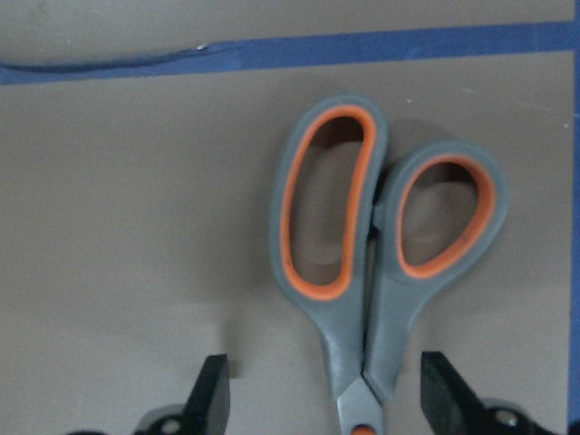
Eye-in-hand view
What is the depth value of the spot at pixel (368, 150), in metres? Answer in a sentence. The spot at pixel (368, 150) appears at a camera distance of 0.139 metres.
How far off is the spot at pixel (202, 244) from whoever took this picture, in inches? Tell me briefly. The depth of the spot at pixel (202, 244) is 5.9 inches.
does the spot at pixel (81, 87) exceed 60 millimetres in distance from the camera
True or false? true
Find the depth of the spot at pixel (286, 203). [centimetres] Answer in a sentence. Measured from the camera, the spot at pixel (286, 203) is 14.4 centimetres away.
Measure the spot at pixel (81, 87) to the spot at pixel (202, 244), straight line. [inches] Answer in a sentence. A string stretched from the spot at pixel (81, 87) to the spot at pixel (202, 244) would measure 2.7 inches.
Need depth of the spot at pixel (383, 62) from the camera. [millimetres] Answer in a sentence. Seen from the camera, the spot at pixel (383, 62) lies at a depth of 146 millimetres.
